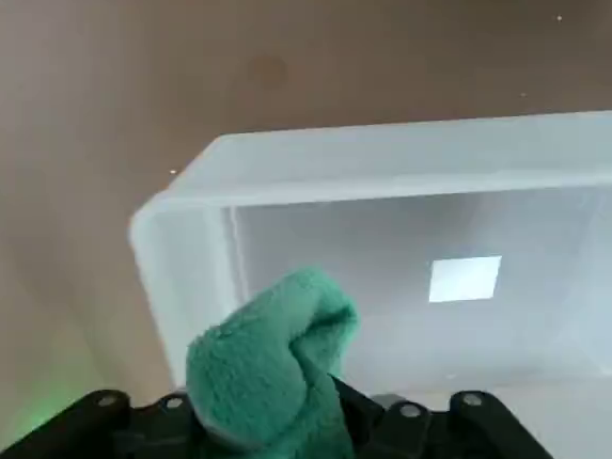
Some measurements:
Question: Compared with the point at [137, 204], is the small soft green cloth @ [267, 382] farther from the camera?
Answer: No

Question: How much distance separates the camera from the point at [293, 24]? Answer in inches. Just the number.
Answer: 7.8

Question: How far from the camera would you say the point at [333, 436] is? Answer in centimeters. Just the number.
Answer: 10.8

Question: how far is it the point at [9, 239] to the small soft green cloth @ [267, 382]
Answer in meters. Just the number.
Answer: 0.232

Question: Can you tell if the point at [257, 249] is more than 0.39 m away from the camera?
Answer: No

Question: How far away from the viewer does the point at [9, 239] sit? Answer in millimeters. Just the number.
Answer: 255

